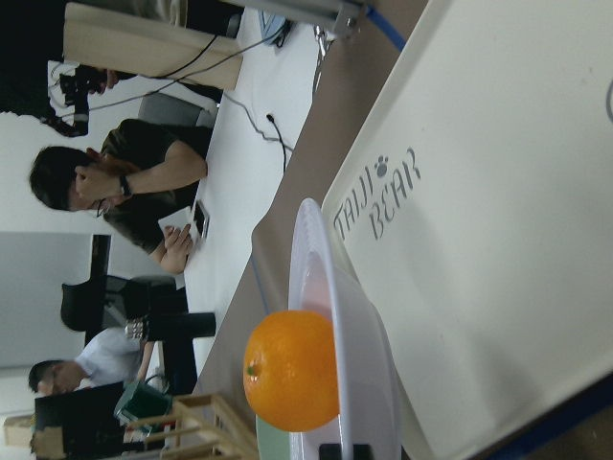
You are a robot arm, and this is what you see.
Is the spot at pixel column 338, row 131 nearer the camera than the spot at pixel column 590, row 173, or is it the reverse?
spot at pixel column 590, row 173
Depth of the spot at pixel column 239, row 151 from the viewer, in cm? Just the number.
95.4
Estimate how far from the lens the spot at pixel column 488, row 210 is. (Unit: cm) Just the number.
29.6
